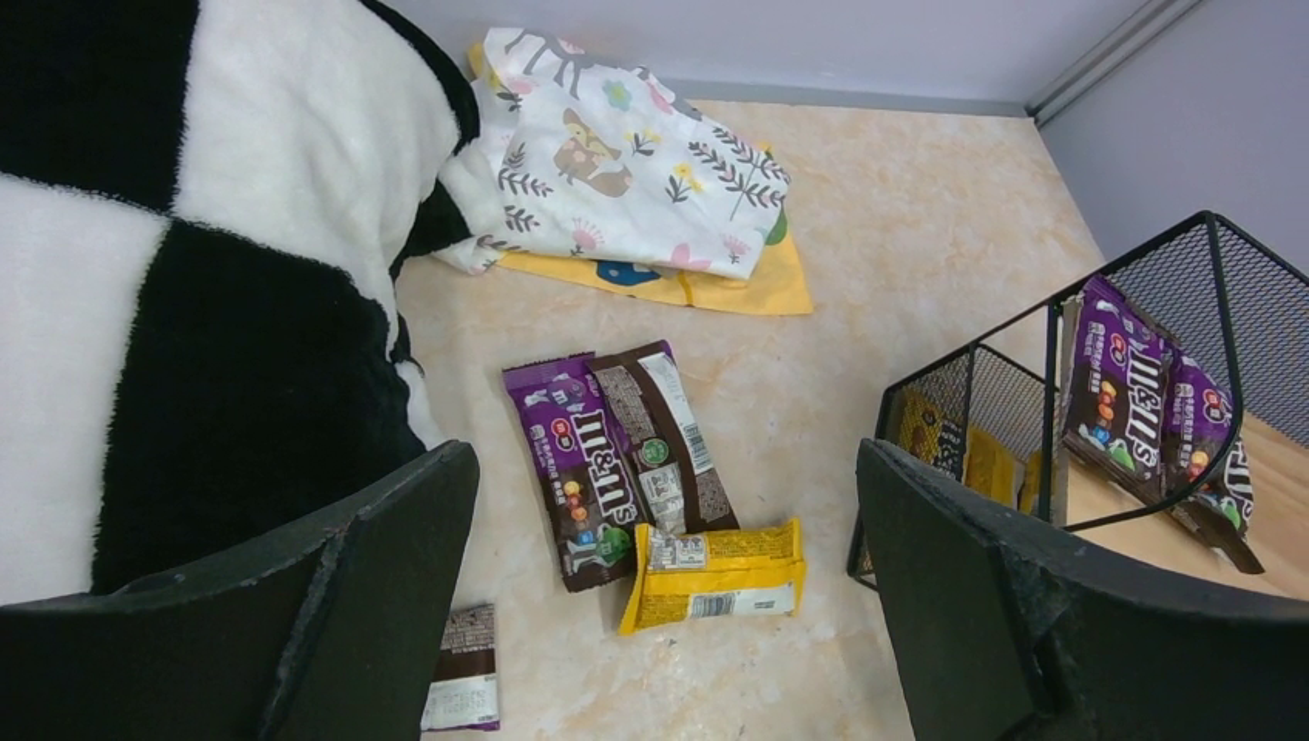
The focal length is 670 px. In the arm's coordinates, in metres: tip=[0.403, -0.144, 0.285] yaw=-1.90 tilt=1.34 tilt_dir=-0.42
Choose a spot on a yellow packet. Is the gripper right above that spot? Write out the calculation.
Yellow packet: pixel (724, 571)
Spot straight below the gripper: (493, 601)
Offset right in the image ≈ 0.131 m
Offset up in the image ≈ 0.019 m
Image right, in the arm's axes = (cos(yaw), sin(yaw)) = (cos(-1.90), sin(-1.90)) = (-0.323, -0.946)
Image up, in the arm's axes = (-sin(yaw), cos(yaw)) = (0.946, -0.323)
Move = offset right × image right + offset up × image up = 0.131 × (-0.323, -0.946) + 0.019 × (0.946, -0.323) = (-0.024, -0.130) m
New position = tip + move = (0.403, -0.144) + (-0.024, -0.130) = (0.379, -0.274) m
Length of the move = √((-0.024)² + (-0.130)²) = 0.132 m
Lined up (within 0.02 m)? 0.132 ≥ 0.02, so no
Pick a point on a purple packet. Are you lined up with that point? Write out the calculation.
Purple packet: pixel (575, 436)
Spot straight below the gripper: (493, 601)
Offset right in the image ≈ 0.036 m
Offset up in the image ≈ 0.096 m
Image right, in the arm's axes = (cos(yaw), sin(yaw)) = (cos(-1.90), sin(-1.90)) = (-0.323, -0.946)
Image up, in the arm's axes = (-sin(yaw), cos(yaw)) = (0.946, -0.323)
Move = offset right × image right + offset up × image up = 0.036 × (-0.323, -0.946) + 0.096 × (0.946, -0.323) = (0.079, -0.065) m
New position = tip + move = (0.403, -0.144) + (0.079, -0.065) = (0.482, -0.209) m
Length of the move = √(0.079² + (-0.065)²) = 0.102 m
Lined up (within 0.02 m)? 0.102 ≥ 0.02, so no
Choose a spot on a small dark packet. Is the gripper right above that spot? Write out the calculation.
Small dark packet: pixel (638, 377)
Spot straight below the gripper: (493, 601)
Offset right in the image ≈ 0.073 m
Offset up in the image ≈ 0.138 m
Image right, in the arm's axes = (cos(yaw), sin(yaw)) = (cos(-1.90), sin(-1.90)) = (-0.323, -0.946)
Image up, in the arm's axes = (-sin(yaw), cos(yaw)) = (0.946, -0.323)
Move = offset right × image right + offset up × image up = 0.073 × (-0.323, -0.946) + 0.138 × (0.946, -0.323) = (0.107, -0.114) m
New position = tip + move = (0.403, -0.144) + (0.107, -0.114) = (0.510, -0.258) m
Length of the move = √(0.107² + (-0.114)²) = 0.156 m
Lined up (within 0.02 m)? 0.156 ≥ 0.02, so no
